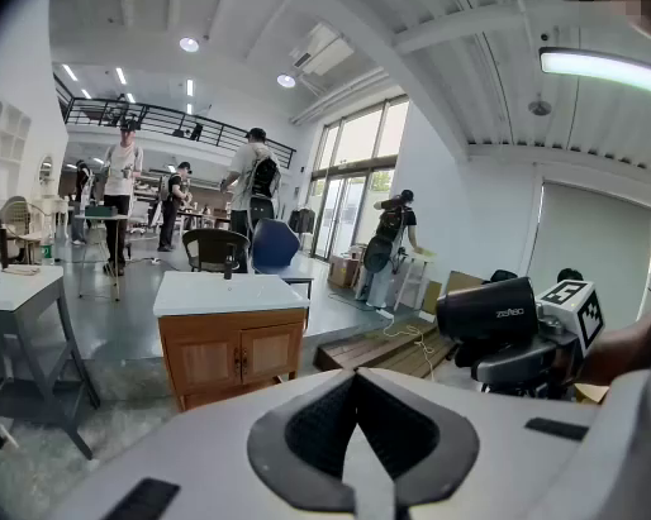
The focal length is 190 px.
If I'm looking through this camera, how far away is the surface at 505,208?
179 cm

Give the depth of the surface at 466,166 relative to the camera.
221 cm

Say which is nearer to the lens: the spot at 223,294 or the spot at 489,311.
The spot at 489,311

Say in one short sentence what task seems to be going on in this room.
Several people wearing backpacks seem to be working at separate tables and stations.

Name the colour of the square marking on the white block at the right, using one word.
Black

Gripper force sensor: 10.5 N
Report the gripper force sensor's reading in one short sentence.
The gripper force sensor reads 10.5 N.

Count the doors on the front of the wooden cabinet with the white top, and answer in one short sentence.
The cabinet has two doors.

